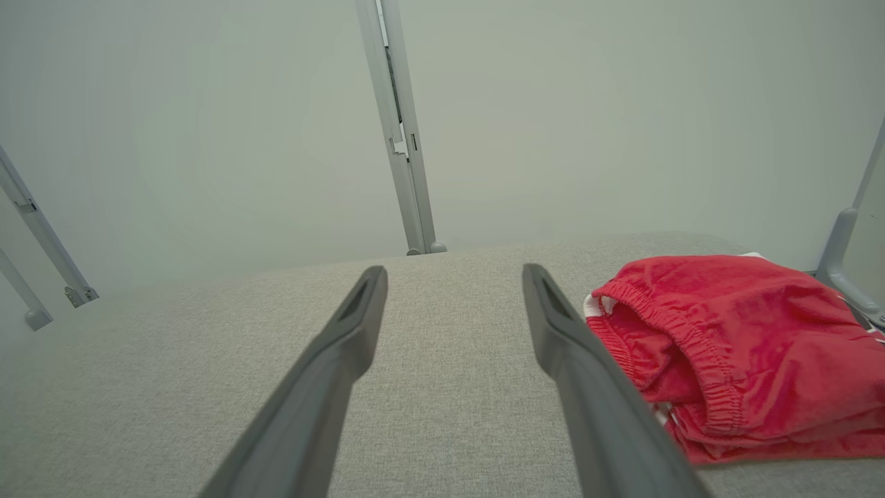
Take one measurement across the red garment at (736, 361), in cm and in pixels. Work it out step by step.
Actual span ≈ 13.3 cm
Endpoints: (734, 256), (739, 459)
Span in the image = sqrt((739 - 734)^2 + (459 - 256)^2) = 203 px
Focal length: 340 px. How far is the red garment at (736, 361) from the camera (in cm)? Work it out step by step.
Depth = focal length * actual span / span in the image = 340 * 13.3 / 203 = 22.3 cm
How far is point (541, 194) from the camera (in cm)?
76.1
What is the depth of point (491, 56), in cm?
65.2
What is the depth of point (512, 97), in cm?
68.0
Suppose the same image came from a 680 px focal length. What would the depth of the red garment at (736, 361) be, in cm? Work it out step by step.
Depth = focal length * actual span / span in the image = 680 * 13.3 / 203 = 44.6 cm
